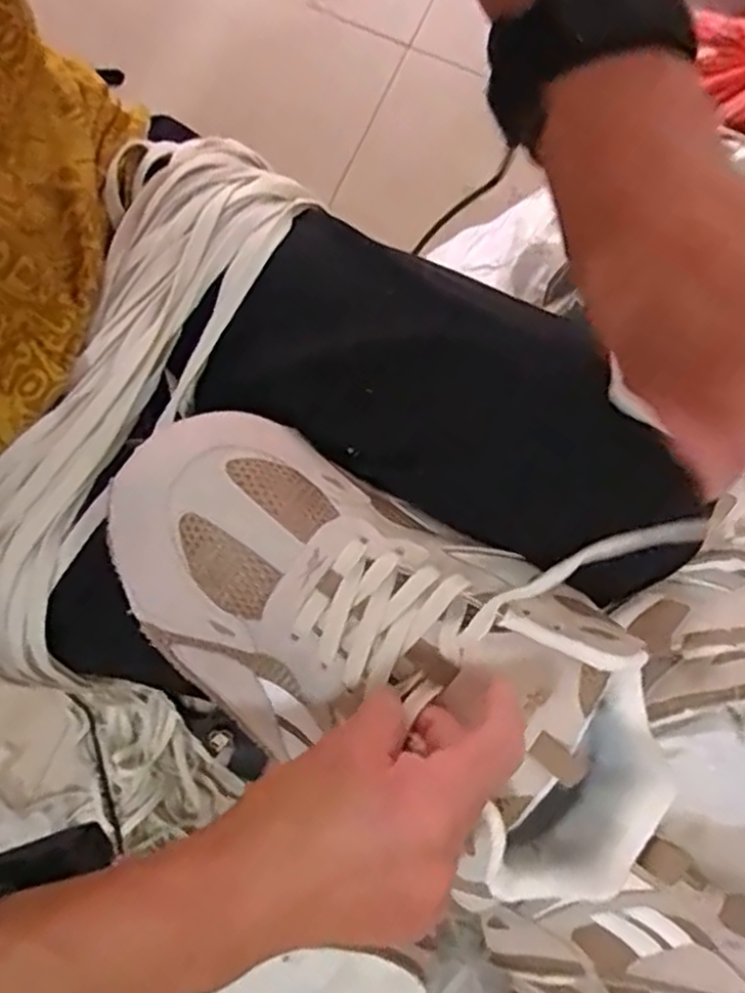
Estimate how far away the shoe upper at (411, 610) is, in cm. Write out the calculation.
Edges: (130, 606), (652, 732)
Real span ~ 23.1 cm
Apparent span = sqrt((652 - 130)**2 + (732 - 606)**2) = 537 px
Focal length ~ 760 px
Depth = focal length * real span / apparent span = 760 * 23.1 / 537 = 32.7 cm
